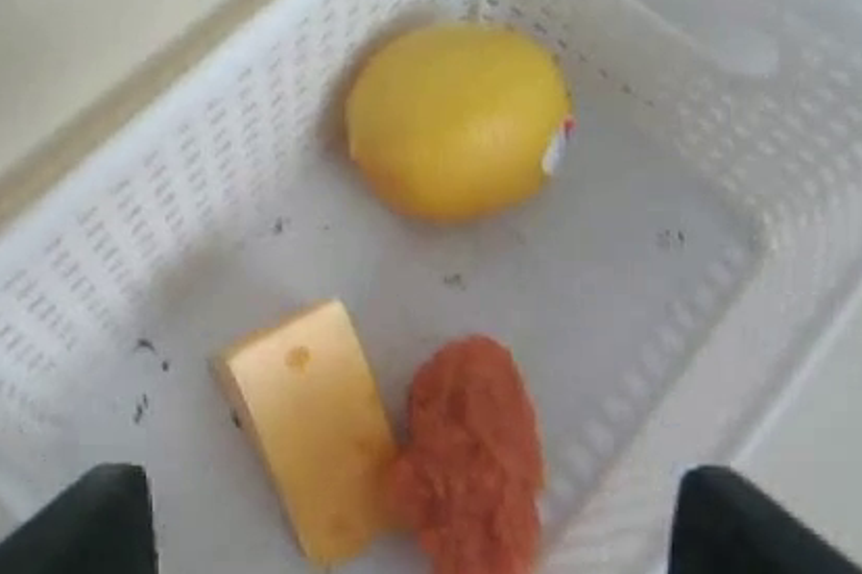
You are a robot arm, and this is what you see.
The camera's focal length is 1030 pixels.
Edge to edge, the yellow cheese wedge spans 3.2 centimetres.
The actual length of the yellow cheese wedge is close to 6.2 centimetres.
